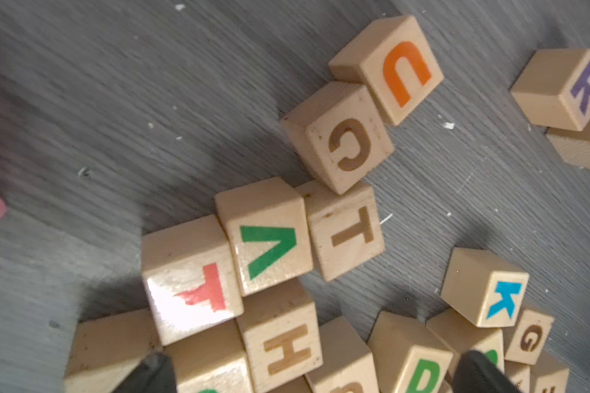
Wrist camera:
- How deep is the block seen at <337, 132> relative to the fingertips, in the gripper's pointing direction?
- Roughly 2.7 in.
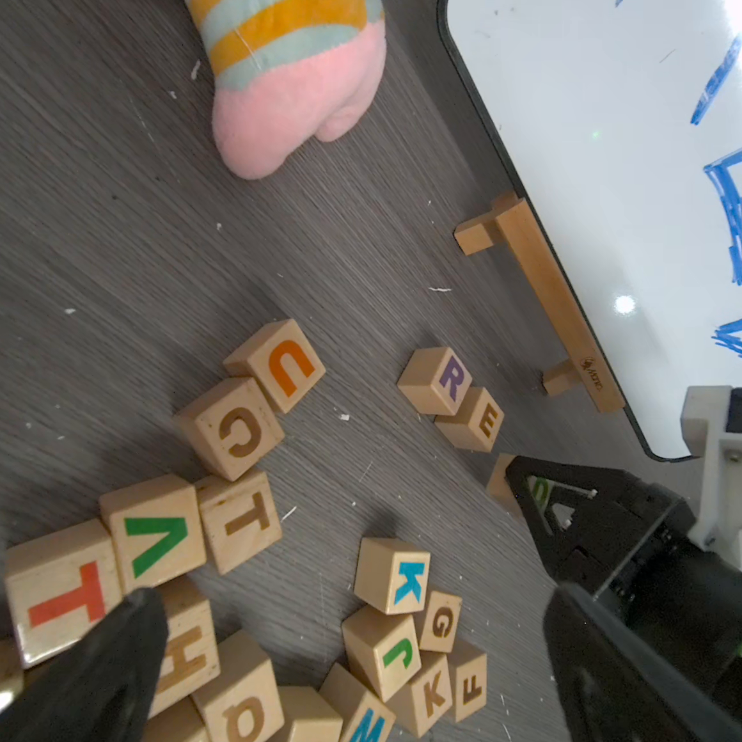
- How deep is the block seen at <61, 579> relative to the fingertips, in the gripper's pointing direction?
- Roughly 1.2 in.
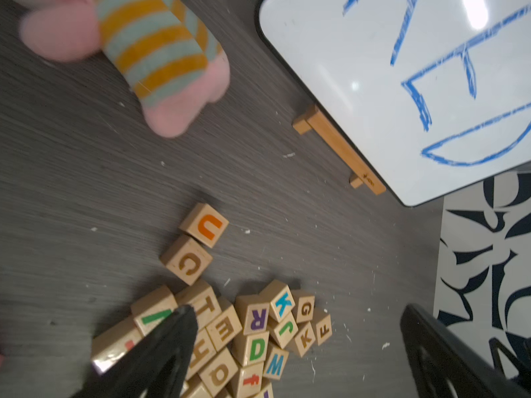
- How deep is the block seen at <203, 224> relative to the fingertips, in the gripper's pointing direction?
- Roughly 4.5 in.
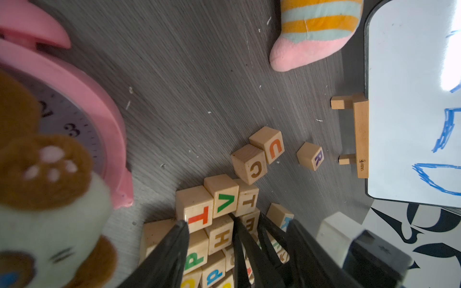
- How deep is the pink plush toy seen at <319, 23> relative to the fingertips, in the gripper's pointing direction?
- Roughly 4.1 in.
